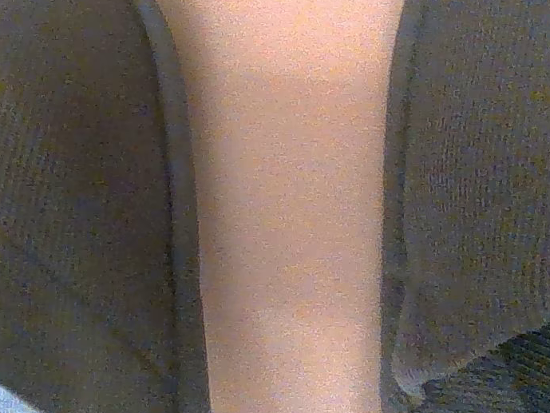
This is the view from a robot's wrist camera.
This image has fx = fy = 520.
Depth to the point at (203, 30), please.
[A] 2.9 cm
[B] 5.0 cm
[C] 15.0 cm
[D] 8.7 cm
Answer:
C
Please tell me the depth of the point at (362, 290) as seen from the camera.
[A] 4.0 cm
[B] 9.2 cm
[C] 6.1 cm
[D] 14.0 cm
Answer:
D
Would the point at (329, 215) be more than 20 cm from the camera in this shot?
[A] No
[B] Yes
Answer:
A
